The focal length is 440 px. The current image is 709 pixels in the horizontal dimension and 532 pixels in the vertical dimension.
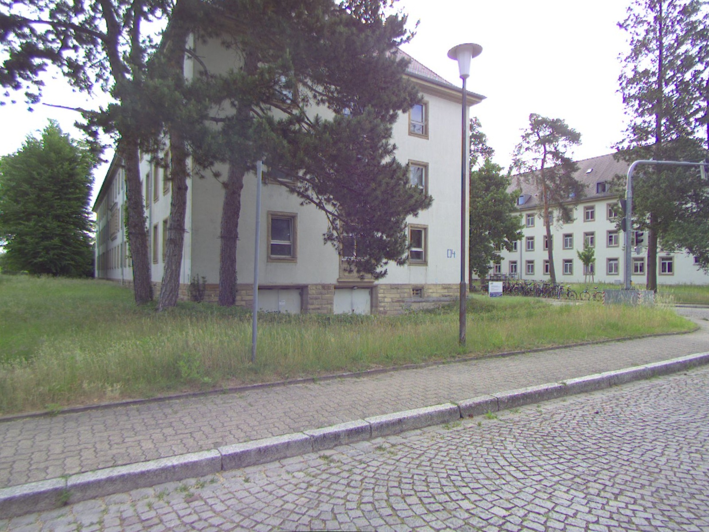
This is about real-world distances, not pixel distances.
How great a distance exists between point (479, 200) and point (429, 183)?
1407cm

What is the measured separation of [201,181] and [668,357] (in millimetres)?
16374

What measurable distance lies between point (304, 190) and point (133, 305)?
8.10m

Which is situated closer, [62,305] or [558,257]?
[62,305]

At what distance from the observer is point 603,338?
10.1 meters

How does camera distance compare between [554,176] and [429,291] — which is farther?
[554,176]

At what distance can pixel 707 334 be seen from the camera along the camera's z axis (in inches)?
438

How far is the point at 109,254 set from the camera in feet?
157

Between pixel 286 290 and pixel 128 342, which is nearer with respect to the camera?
pixel 128 342

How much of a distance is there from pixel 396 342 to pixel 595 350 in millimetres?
3870

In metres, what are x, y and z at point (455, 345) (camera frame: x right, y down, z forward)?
(1.78, 1.36, 7.86)

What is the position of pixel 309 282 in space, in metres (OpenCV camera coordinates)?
(-2.22, 0.77, 20.95)

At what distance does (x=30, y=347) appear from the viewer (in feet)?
19.4

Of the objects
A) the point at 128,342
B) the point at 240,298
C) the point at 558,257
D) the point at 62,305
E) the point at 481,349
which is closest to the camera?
the point at 128,342

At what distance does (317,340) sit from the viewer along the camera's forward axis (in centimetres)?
749

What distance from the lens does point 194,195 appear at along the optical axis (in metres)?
17.9

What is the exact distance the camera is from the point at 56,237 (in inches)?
1566

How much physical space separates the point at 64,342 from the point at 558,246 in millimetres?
67735

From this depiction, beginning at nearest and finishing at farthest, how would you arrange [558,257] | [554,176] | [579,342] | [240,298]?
[579,342]
[240,298]
[554,176]
[558,257]

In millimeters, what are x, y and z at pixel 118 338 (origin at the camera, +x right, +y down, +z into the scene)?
(-3693, 1083, 6592)

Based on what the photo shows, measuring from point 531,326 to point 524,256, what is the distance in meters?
63.2

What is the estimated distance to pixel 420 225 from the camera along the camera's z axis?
83.1 ft

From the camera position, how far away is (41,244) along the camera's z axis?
40.5 metres
